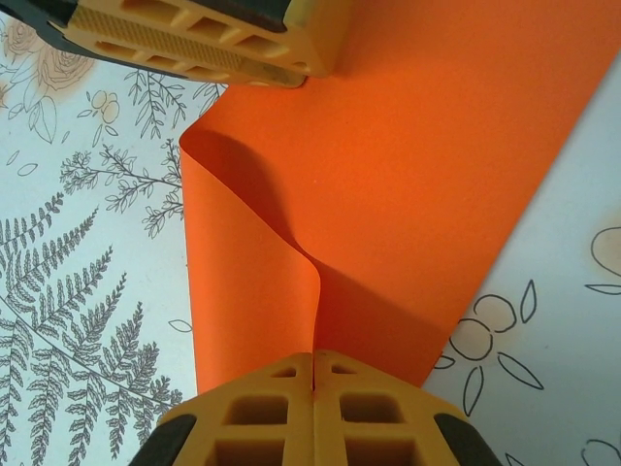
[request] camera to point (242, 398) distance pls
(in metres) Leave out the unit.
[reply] 0.071
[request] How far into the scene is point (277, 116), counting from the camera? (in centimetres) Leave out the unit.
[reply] 11.9
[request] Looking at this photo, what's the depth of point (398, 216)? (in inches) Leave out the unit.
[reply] 3.9
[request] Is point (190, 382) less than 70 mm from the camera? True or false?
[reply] False.
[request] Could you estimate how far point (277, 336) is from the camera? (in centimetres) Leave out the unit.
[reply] 10.7
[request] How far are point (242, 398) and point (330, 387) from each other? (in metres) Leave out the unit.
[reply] 0.017
